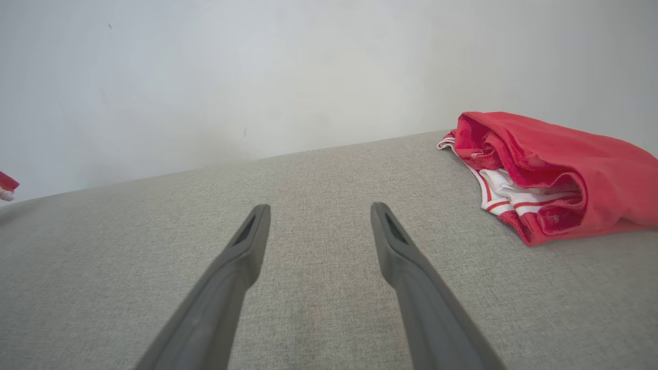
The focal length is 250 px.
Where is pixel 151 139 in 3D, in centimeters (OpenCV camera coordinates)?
(-40.6, -14.8, 55.9)

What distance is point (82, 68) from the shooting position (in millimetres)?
474

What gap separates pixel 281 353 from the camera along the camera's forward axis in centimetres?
15.0

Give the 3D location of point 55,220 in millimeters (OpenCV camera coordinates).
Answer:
(-366, 21, 315)

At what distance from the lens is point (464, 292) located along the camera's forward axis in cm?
16.7

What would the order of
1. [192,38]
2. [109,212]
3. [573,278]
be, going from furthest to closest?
[192,38] > [109,212] > [573,278]

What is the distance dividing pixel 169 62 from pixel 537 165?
616 mm

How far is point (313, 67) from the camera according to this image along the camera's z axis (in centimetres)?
50.0

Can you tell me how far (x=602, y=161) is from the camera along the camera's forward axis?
21.6cm

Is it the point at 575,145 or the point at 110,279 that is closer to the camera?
the point at 110,279

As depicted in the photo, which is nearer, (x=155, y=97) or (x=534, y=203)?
(x=534, y=203)

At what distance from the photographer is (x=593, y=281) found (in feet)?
0.527

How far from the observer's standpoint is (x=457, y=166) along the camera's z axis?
29.5 centimetres

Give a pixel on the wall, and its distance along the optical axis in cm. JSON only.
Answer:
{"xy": [205, 77], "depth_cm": 50.0}

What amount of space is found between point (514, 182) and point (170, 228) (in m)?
0.346

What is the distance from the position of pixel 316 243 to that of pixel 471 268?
0.121m

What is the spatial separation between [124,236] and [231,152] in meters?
0.361

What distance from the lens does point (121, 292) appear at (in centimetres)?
19.9
